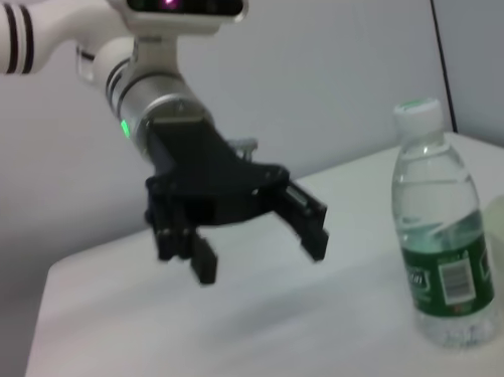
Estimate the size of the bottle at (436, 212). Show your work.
True span ≈ 17.7 cm
Edges: (414, 102), (463, 347)
Apparent span = √((463 − 414)² + (347 − 102)²) = 250 px
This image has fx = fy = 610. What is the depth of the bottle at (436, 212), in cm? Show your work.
Distance = focal length × true span ÷ apparent span = 610 × 17.7 ÷ 250 = 43.2 cm
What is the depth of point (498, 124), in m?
0.795
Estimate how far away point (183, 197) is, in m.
0.345
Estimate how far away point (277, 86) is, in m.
0.857
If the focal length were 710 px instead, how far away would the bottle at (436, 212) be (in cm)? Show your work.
Distance = focal length × true span ÷ apparent span = 710 × 17.7 ÷ 250 = 50.3 cm
